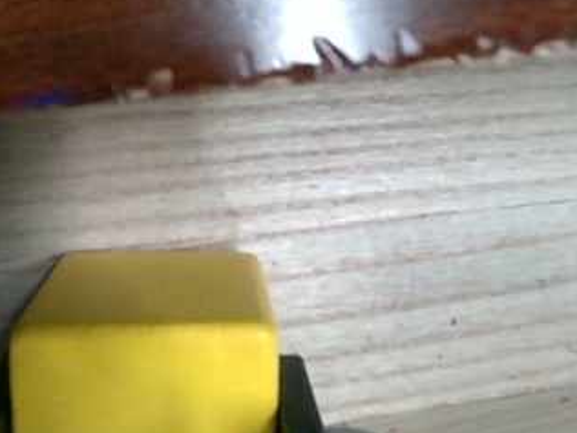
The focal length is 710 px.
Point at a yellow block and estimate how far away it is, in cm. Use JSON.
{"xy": [145, 353], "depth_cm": 12.8}
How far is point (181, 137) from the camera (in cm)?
18.0
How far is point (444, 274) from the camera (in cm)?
19.5
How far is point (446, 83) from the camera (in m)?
0.189
